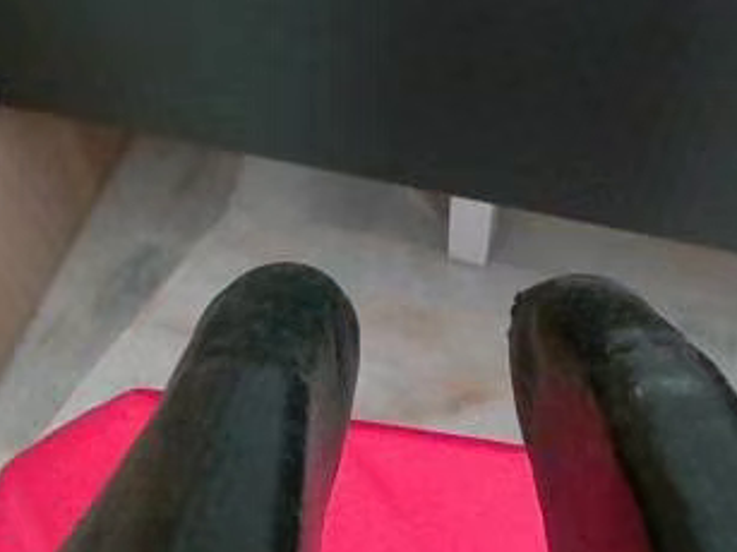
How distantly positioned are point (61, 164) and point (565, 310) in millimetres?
835

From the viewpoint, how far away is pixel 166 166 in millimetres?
981

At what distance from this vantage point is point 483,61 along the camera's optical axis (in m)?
0.548

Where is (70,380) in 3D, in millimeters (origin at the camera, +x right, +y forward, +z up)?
(-256, 854, -90)

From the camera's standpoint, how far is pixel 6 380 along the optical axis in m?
0.856

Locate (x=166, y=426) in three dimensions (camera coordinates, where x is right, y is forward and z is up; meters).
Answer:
(-0.014, 0.068, -0.010)

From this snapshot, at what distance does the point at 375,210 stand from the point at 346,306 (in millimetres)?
840

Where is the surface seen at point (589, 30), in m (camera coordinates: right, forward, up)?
(0.116, 0.508, 0.129)

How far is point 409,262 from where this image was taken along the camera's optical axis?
90.0 cm

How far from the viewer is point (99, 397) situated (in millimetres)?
844

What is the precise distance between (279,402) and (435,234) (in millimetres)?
852

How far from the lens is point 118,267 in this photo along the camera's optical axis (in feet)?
3.011

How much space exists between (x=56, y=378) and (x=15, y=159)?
191 mm

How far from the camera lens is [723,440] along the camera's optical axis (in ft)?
0.214

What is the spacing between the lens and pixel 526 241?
0.911m

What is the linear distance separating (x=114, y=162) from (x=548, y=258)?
1.400 ft

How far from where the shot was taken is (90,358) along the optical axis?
2.840ft
